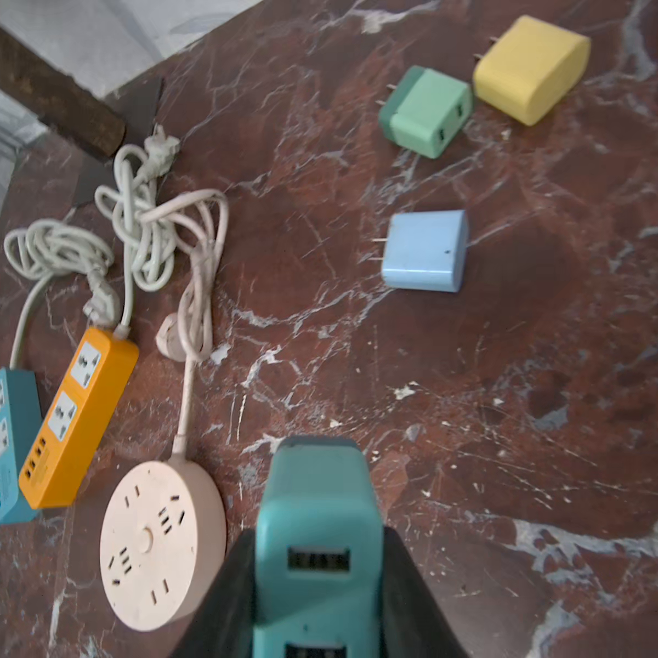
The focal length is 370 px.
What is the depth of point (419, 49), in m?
0.29
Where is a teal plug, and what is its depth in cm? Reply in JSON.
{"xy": [426, 111], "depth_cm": 23.9}
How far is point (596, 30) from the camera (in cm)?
22.4
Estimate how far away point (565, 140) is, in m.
0.22
